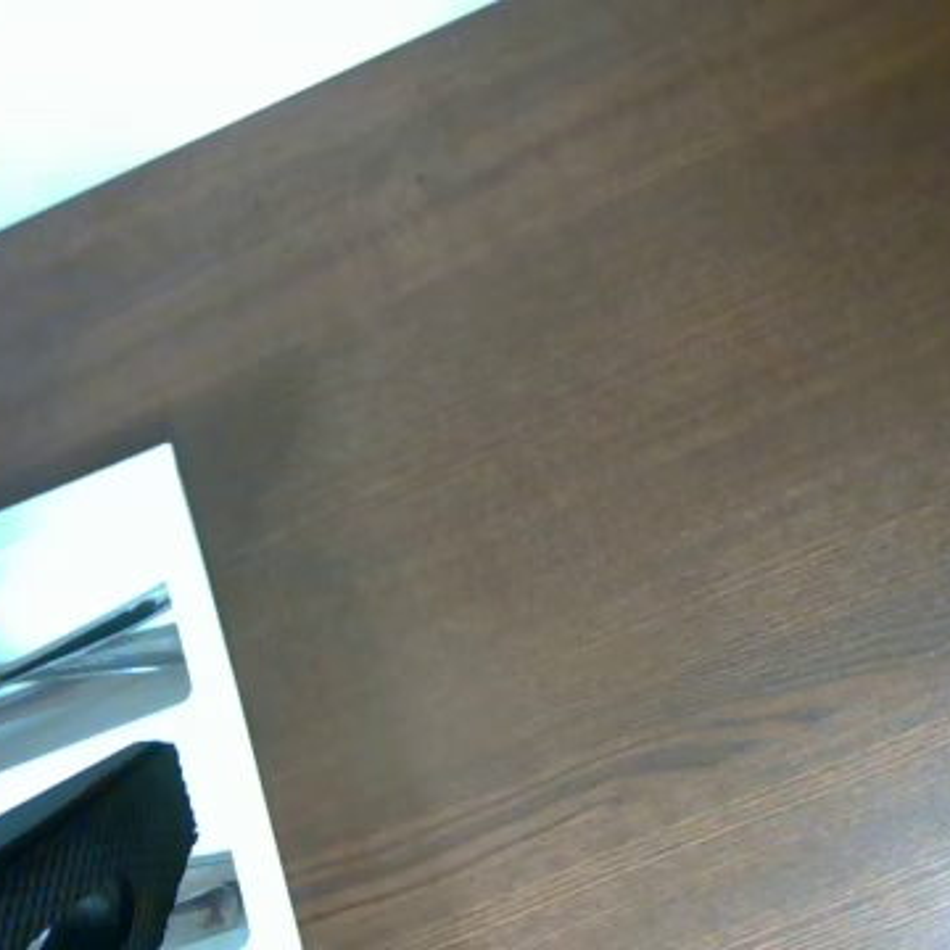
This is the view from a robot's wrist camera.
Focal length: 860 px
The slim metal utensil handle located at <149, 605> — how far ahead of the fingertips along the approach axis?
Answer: 10.9 inches
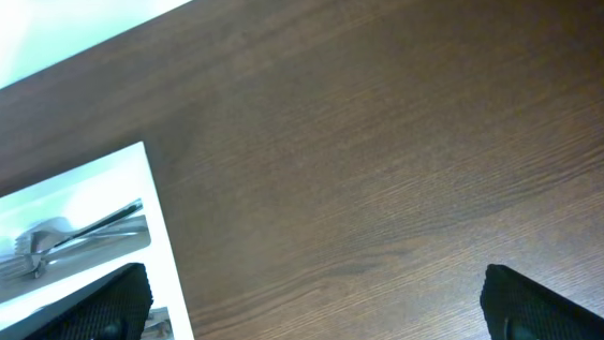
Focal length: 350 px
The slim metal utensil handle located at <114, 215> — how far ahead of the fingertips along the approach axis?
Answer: 10.8 inches
